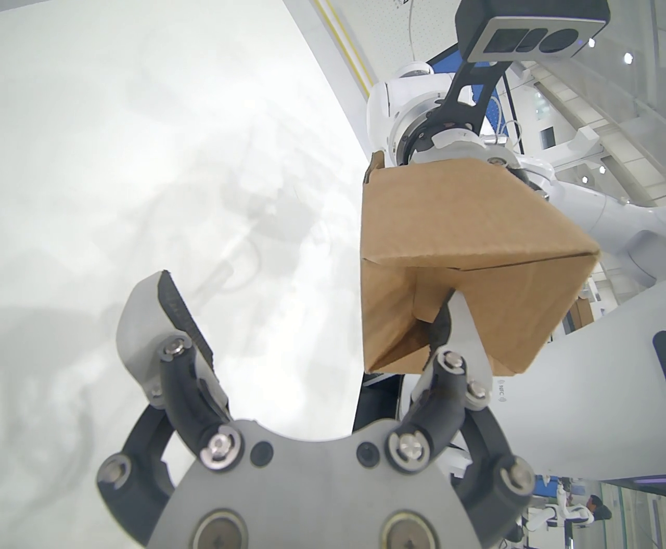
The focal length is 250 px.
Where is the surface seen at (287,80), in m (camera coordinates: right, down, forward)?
(-0.054, -0.351, 0.427)

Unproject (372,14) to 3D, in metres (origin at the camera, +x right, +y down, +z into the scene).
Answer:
(0.487, -2.356, 2.051)

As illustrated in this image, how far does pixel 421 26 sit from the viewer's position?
199.7 cm

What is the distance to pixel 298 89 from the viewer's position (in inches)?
17.60

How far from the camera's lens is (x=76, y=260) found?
0.169 m

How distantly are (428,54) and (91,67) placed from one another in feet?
9.681

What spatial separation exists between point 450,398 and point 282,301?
0.882ft

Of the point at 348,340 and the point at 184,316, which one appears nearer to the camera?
the point at 184,316

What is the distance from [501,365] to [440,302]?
4.8cm

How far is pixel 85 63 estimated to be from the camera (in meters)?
0.189

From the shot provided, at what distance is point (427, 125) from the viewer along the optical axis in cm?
20.0

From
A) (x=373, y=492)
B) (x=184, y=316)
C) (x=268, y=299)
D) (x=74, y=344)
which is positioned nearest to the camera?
(x=373, y=492)

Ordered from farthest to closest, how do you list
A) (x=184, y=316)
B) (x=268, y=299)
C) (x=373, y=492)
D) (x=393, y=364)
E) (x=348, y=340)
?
(x=348, y=340) > (x=268, y=299) > (x=393, y=364) > (x=184, y=316) > (x=373, y=492)

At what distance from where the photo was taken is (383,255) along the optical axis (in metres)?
0.086

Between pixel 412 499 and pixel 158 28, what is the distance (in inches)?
16.82

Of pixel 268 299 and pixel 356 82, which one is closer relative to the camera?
pixel 268 299

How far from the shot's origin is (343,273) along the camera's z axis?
0.460 m

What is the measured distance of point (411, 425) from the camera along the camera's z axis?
2.43 inches

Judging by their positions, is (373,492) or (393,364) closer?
(373,492)

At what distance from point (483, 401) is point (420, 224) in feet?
0.211

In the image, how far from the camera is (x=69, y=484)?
137 millimetres

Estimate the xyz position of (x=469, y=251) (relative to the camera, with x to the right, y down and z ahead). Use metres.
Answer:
(0.050, -0.009, 0.082)

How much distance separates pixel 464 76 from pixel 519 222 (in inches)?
5.79
